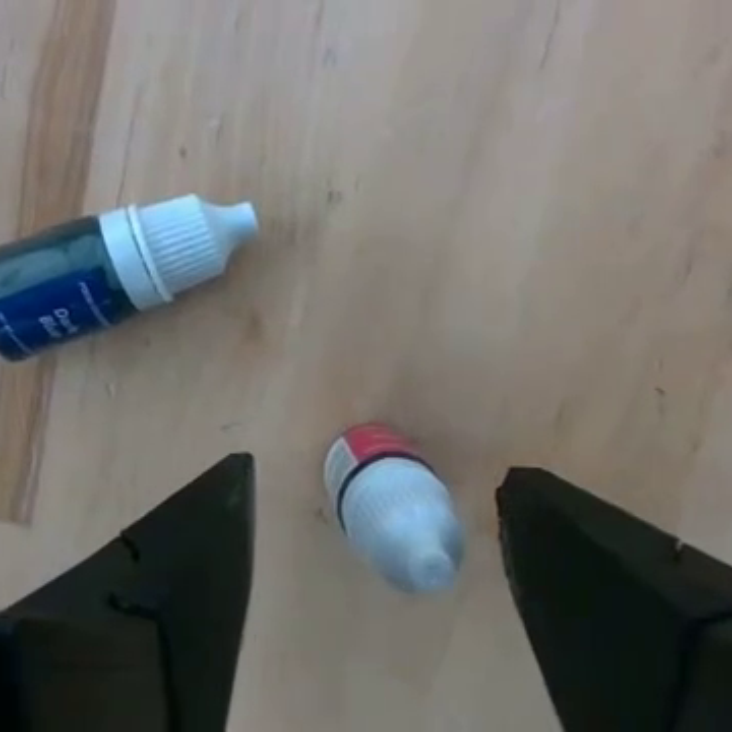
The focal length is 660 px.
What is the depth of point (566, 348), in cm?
13.5
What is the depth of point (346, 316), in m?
0.129
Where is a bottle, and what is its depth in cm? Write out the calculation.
Position in the image: (55, 285)
Edges: (95, 216), (130, 316)
Apparent size = sqrt((130 - 95)^2 + (316 - 216)^2) = 106 px
Actual size ≈ 1.7 cm
Distance = focal length * actual size / apparent size = 660 * 1.7 / 106 = 10.6 cm
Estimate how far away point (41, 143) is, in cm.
11.8
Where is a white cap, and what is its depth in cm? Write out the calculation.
Position in the image: (171, 240)
Edges: (116, 263), (254, 222)
Apparent size = sqrt((254 - 116)^2 + (263 - 222)^2) = 144 px
Actual size ≈ 2.4 cm
Distance = focal length * actual size / apparent size = 660 * 2.4 / 144 = 11.0 cm
